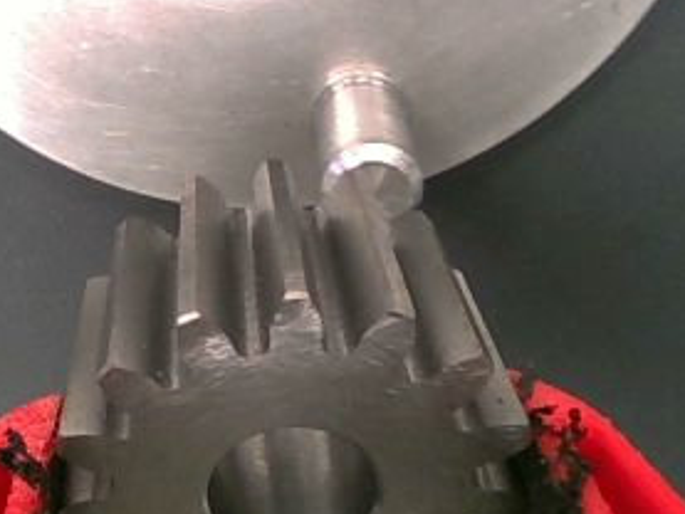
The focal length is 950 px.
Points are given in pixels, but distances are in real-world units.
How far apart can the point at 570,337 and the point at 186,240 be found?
0.420 ft

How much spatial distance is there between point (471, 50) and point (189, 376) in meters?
0.092

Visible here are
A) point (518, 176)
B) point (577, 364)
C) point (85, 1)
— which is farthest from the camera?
point (577, 364)

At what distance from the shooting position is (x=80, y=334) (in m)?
0.089

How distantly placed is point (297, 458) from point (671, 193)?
11.0 cm

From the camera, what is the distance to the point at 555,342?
19.8 centimetres

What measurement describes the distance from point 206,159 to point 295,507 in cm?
8.1

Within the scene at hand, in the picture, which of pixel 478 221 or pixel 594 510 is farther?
pixel 478 221

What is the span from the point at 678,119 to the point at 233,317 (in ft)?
0.378

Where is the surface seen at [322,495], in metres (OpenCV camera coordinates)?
(-0.002, 0.022, 0.092)

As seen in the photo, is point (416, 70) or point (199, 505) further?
point (416, 70)

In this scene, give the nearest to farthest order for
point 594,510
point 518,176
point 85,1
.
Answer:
point 594,510 → point 85,1 → point 518,176

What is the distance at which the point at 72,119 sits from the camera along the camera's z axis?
155 mm

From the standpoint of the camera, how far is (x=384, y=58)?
15.2 cm

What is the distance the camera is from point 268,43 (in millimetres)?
149

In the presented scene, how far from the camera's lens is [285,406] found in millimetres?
80

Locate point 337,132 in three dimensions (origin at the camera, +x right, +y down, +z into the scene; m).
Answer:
(-0.001, -0.019, 0.142)

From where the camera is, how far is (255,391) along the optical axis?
0.258 feet

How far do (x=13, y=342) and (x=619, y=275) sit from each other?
11.9cm

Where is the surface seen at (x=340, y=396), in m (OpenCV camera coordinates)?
(0.000, 0.011, 0.080)

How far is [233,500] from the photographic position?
9.0cm

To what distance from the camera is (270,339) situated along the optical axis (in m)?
0.077

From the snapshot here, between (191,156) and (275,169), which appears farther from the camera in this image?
(191,156)
